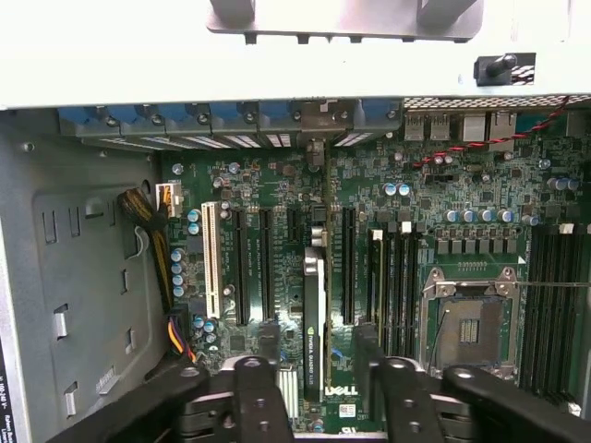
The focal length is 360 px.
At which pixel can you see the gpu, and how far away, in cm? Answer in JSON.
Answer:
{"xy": [314, 323], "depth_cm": 20.5}

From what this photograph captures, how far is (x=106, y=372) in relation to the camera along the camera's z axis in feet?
0.653

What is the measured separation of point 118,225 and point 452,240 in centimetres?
23.1

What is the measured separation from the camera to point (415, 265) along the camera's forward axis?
27.4cm

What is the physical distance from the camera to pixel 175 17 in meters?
0.270

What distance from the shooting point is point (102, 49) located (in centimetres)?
11.3

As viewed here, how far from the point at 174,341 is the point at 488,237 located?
0.242 m

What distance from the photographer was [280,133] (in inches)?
6.70

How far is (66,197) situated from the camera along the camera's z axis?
0.546 feet

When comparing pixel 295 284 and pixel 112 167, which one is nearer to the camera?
pixel 112 167

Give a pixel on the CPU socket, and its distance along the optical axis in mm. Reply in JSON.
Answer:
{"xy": [466, 323], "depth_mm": 284}

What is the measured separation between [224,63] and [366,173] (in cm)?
17.3

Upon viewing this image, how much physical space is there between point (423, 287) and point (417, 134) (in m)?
0.116

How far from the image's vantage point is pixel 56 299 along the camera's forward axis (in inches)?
6.25

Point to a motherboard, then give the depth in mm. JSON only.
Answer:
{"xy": [276, 185], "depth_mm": 271}

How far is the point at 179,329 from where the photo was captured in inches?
10.23

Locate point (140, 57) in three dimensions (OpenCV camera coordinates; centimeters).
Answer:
(-4.8, -5.3, 11.3)

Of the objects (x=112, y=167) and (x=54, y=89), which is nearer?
(x=54, y=89)

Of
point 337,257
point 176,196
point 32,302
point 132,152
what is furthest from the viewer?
point 337,257

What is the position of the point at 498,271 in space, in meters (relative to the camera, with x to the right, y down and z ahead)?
(0.157, 0.035, 0.279)
